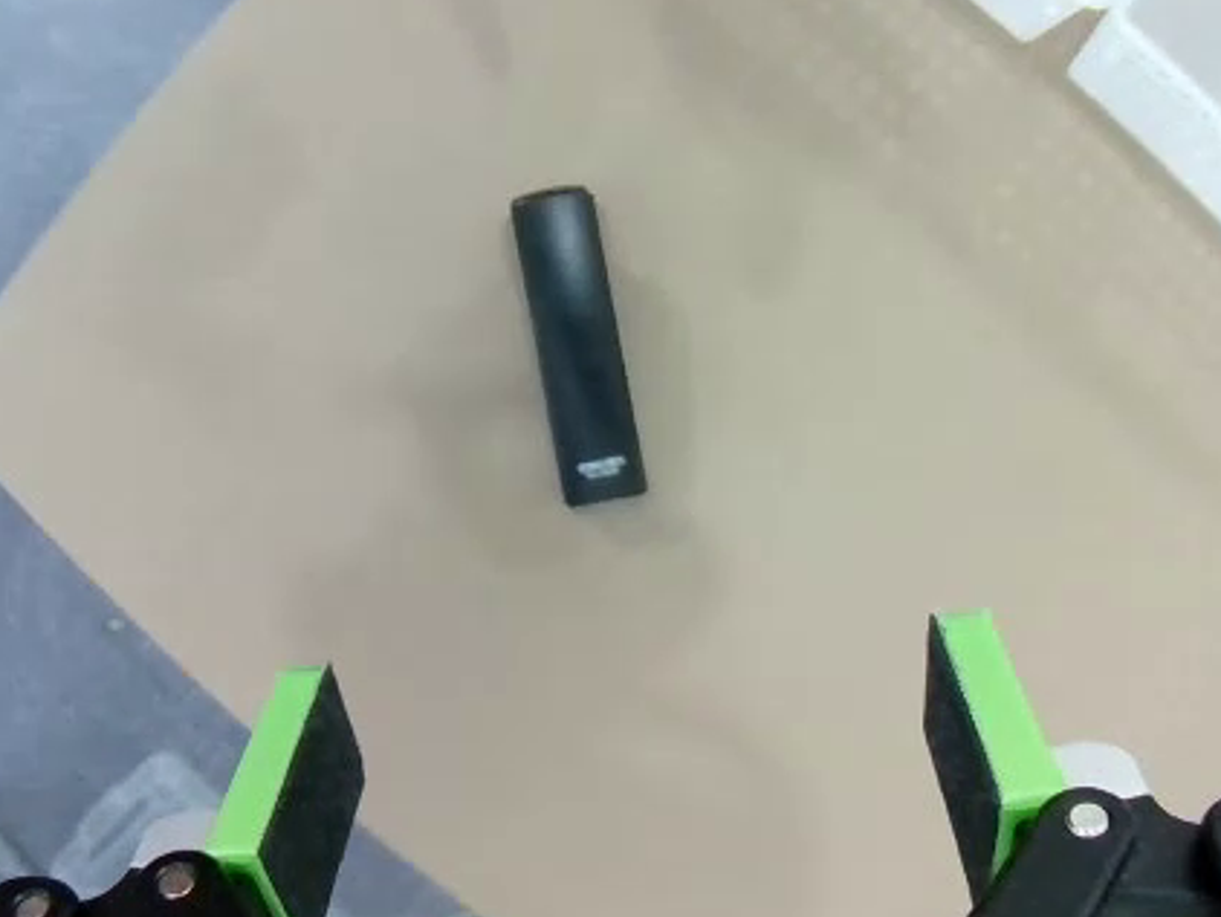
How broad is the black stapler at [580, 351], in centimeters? 2.8 cm
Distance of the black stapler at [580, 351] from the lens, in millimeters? 358 mm
